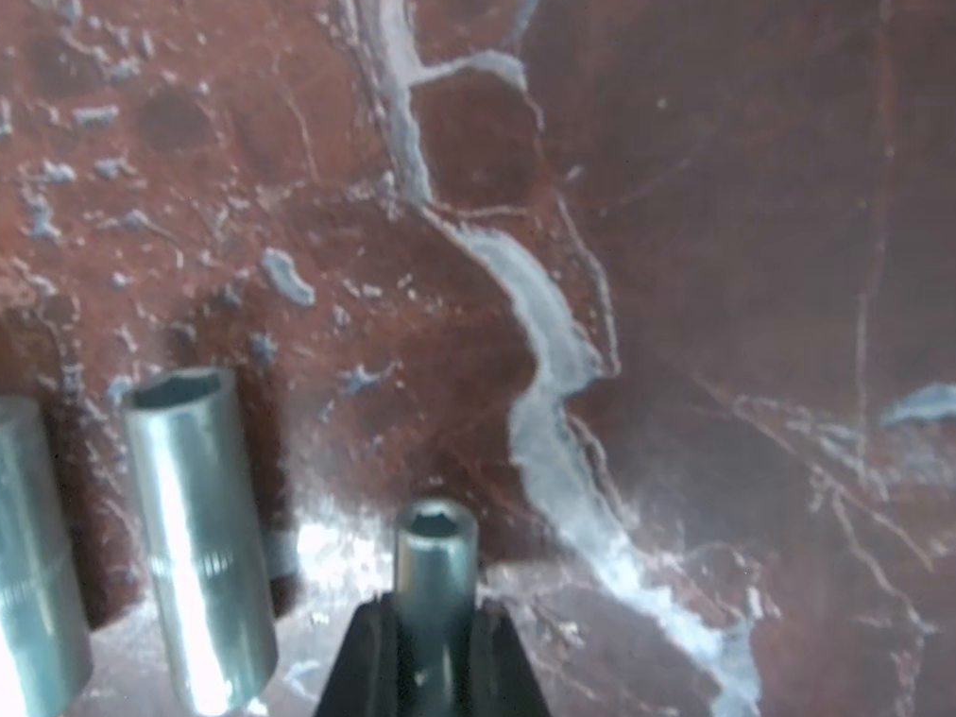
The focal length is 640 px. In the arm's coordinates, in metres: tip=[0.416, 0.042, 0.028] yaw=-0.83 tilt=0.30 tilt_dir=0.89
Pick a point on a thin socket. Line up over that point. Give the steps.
Thin socket: at (435, 547)
Going straight down, the gripper lands at: (431, 634)
Offset right in the picture ≈ 0.000 m
Offset up in the picture ≈ 0.018 m
Picture right, in the arm's axes = (cos(yaw), sin(yaw)) = (cos(-0.83), sin(-0.83)) = (0.675, -0.738)
Picture up, in the arm's axes = (-sin(yaw), cos(yaw)) = (0.738, 0.675)
Move = offset right × picture right + offset up × picture up = 0.000 × (0.675, -0.738) + 0.018 × (0.738, 0.675) = (0.013, 0.012) m
Goal = tip + move = (0.416, 0.042) + (0.013, 0.012) = (0.429, 0.054) m
Length of the move = √(0.013² + 0.012²) = 0.018 m
Lined up before the move (within 0.02 m)? 0.018 < 0.02, so yes
